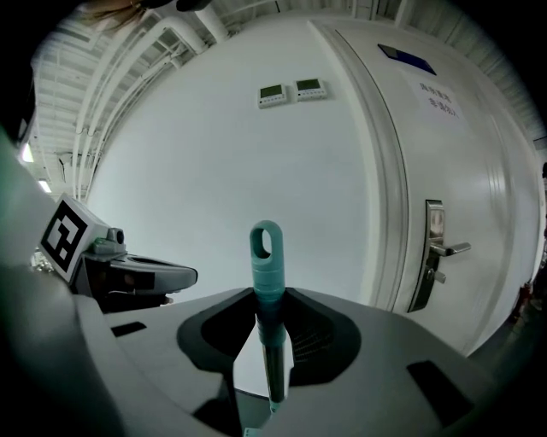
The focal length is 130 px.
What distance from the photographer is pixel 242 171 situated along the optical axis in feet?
1.132

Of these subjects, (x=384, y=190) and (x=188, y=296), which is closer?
(x=384, y=190)

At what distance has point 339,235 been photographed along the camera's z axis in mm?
291

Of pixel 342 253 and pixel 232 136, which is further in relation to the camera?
pixel 232 136

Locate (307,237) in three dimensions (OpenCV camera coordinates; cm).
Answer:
(8.3, 4.4, 31.1)

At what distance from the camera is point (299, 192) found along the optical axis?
0.310 metres

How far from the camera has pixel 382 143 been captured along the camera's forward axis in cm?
22.4

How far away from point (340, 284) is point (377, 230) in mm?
165

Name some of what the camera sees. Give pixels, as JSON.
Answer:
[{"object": "lever handle", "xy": [440, 248]}]

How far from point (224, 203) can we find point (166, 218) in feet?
1.018

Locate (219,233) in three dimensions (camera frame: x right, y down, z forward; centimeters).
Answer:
(-16.5, 4.0, 37.3)

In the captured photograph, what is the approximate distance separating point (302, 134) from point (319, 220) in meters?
0.229

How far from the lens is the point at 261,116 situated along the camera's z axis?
32.2 cm

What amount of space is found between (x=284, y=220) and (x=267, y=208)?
0.054m

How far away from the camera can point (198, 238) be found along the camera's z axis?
0.396 meters

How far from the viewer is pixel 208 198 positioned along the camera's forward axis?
1.243ft

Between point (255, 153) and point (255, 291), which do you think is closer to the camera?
point (255, 291)

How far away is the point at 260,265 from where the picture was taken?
0.306ft
